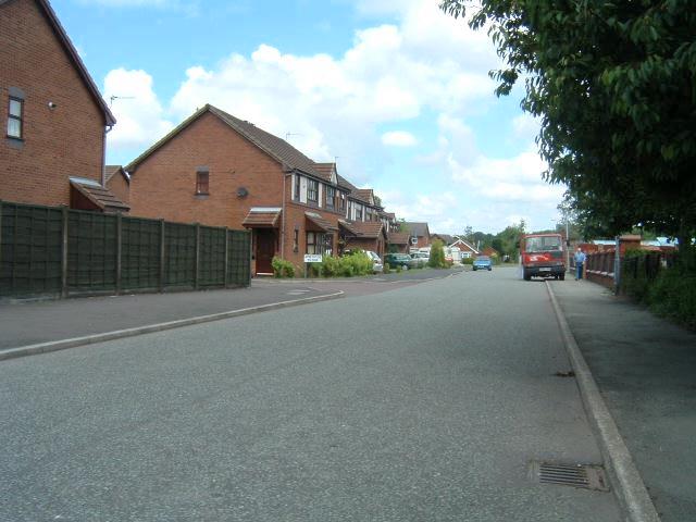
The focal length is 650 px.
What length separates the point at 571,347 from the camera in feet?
33.3

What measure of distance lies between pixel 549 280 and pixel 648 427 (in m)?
33.7

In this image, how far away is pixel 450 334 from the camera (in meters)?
12.2

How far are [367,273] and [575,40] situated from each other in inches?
1355

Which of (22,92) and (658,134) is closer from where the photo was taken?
(658,134)

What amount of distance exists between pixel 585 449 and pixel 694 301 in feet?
24.6

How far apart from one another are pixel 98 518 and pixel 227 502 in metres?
0.75

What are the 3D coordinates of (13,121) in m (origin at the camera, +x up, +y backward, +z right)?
(4.06, -18.84, -9.72)

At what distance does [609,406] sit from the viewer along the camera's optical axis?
6.32 metres

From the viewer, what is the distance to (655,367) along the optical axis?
8297 millimetres

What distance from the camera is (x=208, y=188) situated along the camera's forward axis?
125 feet

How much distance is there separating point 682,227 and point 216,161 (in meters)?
28.3

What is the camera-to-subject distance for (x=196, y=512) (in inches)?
152

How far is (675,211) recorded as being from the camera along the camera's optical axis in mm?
12422

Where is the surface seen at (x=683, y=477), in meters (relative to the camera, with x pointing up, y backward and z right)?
(-1.46, -4.38, 2.26)

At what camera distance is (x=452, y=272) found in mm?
54625

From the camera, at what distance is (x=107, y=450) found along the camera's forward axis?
4938 millimetres

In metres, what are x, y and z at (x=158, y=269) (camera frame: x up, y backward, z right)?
(-0.24, -19.12, -5.60)

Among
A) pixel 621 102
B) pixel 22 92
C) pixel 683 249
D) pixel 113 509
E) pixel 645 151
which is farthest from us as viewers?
pixel 22 92

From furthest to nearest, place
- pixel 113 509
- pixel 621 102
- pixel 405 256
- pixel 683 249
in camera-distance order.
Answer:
1. pixel 405 256
2. pixel 683 249
3. pixel 621 102
4. pixel 113 509

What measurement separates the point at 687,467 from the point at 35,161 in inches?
769

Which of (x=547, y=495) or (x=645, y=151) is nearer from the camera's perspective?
(x=547, y=495)

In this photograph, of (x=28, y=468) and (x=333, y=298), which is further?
(x=333, y=298)
